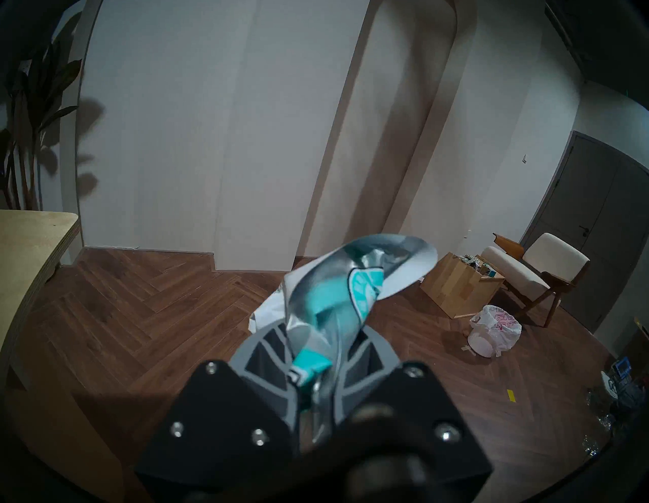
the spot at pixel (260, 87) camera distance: 1.1 m.
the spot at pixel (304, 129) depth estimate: 1.2 m.
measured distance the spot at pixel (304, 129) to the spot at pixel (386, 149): 0.7 m.
